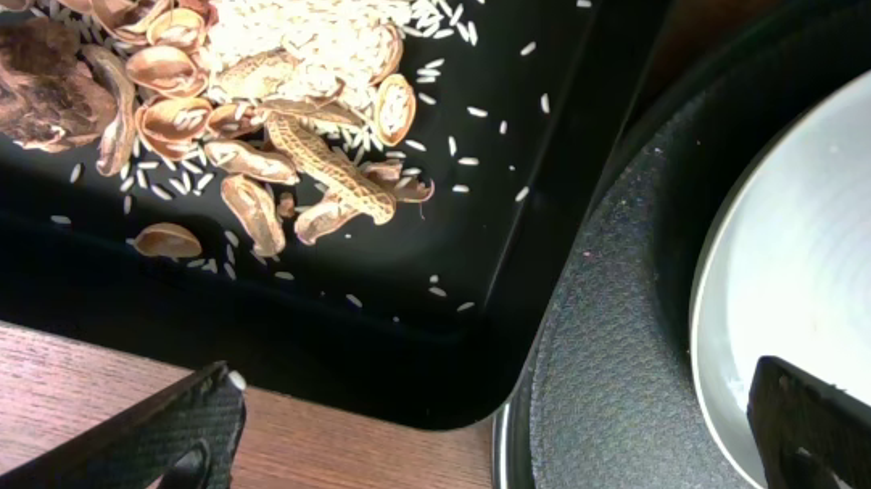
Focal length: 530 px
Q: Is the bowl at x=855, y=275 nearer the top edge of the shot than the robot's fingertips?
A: Yes
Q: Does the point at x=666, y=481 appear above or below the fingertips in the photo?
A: Below
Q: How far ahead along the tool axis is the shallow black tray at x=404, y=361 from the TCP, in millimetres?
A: Approx. 67 millimetres
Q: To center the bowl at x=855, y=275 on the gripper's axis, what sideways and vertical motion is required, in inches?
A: 5.4 inches right / 1.6 inches down
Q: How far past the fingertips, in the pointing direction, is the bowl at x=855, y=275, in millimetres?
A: Approx. 96 millimetres
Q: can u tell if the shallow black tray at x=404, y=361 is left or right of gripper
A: Left
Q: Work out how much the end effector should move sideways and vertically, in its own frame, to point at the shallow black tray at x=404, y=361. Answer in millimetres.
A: 32 millimetres left / 55 millimetres down
